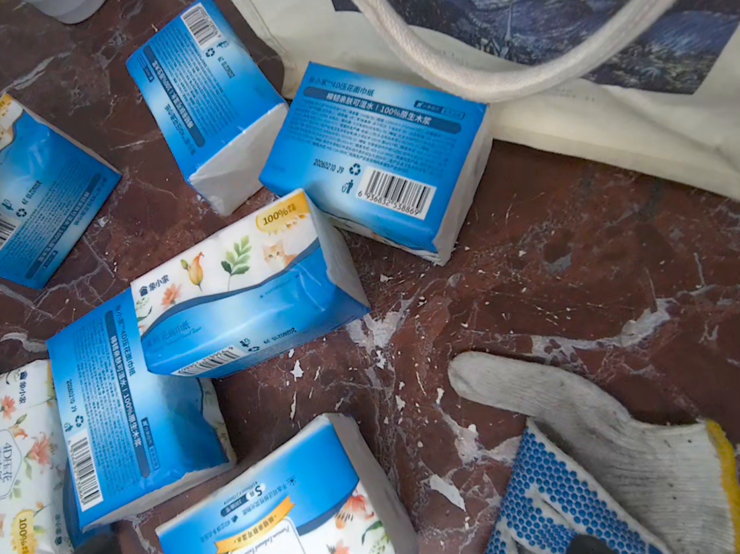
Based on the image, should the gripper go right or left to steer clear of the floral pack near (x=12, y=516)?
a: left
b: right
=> b
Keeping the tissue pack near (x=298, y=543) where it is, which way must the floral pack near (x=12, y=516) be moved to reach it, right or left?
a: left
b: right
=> b
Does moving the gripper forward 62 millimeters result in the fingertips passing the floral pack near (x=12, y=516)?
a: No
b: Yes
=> a
